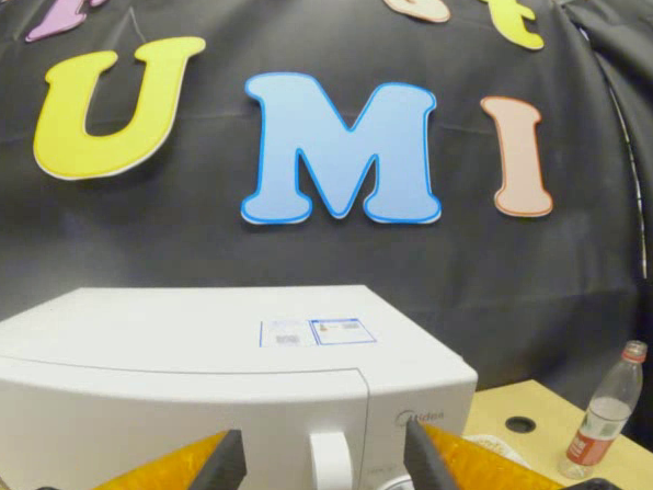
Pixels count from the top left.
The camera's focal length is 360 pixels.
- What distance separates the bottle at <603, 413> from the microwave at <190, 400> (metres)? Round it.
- 0.45 meters
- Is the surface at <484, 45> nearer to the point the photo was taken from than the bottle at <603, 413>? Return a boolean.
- false
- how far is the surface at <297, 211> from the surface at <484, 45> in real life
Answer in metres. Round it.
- 0.68 meters
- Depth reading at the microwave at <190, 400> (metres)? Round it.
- 0.17 meters
